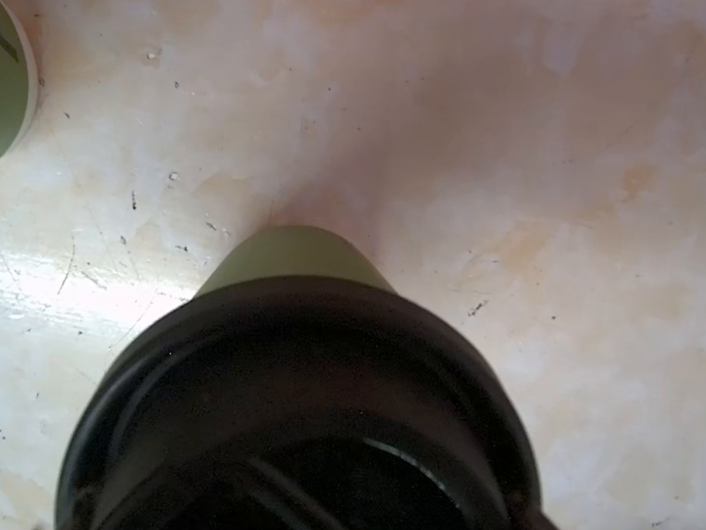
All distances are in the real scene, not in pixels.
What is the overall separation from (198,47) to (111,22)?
0.030 m

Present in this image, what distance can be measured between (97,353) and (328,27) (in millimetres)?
144

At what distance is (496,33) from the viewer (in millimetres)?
184

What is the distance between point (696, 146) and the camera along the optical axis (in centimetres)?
20.5

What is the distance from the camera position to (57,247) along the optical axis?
0.184 m

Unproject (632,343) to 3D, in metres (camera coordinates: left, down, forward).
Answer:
(-0.111, 0.028, 0.225)

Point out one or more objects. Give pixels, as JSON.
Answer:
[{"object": "upright green cup", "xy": [288, 258]}]

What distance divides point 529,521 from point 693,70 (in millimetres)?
177

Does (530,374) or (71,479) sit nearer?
(71,479)

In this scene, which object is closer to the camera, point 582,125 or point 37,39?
point 37,39

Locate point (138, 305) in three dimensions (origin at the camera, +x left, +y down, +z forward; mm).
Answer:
(83, 14, 194)

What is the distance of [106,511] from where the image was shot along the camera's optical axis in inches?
2.92

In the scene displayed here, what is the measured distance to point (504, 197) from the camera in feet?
0.660

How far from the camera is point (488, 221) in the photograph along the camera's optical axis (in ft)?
0.666

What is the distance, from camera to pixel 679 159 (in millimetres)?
206

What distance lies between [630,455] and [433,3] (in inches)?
7.57

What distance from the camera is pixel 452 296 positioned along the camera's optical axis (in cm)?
21.0
